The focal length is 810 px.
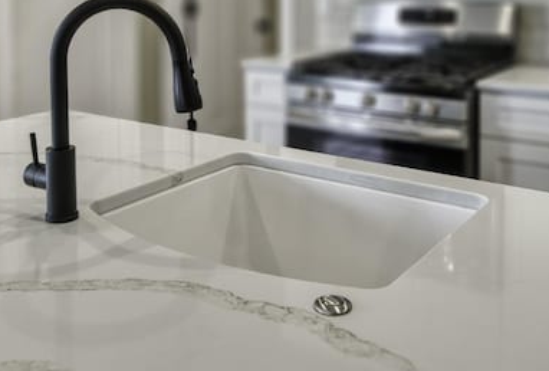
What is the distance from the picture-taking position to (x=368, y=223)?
1553 millimetres

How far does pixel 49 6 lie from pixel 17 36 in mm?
265

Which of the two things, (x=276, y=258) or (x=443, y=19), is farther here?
(x=443, y=19)

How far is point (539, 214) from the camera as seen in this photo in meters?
1.34

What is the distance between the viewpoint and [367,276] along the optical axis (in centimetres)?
157

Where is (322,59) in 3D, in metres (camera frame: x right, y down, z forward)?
(0.22, -0.57, 3.62)

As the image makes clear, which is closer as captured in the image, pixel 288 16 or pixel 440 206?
pixel 440 206

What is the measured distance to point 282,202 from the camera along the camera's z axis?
1677mm

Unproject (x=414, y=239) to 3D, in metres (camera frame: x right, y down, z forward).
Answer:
(0.26, 0.10, 1.50)

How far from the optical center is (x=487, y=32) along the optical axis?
11.6 feet

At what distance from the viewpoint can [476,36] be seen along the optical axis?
3.56 m

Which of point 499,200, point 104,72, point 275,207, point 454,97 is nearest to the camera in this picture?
point 499,200

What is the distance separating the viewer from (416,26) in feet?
12.2

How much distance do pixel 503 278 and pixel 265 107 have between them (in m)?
2.64

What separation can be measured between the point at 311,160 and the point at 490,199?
1.31 ft

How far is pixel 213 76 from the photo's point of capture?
17.0 feet

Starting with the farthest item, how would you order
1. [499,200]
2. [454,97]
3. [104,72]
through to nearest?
[104,72] > [454,97] > [499,200]

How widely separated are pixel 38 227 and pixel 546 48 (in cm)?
279

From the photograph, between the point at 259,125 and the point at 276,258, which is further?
the point at 259,125

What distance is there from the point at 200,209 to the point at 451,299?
2.32ft

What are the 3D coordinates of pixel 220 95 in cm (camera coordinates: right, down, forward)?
(-36, -59, 529)

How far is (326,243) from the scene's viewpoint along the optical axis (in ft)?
5.30

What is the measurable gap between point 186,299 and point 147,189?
0.53 meters
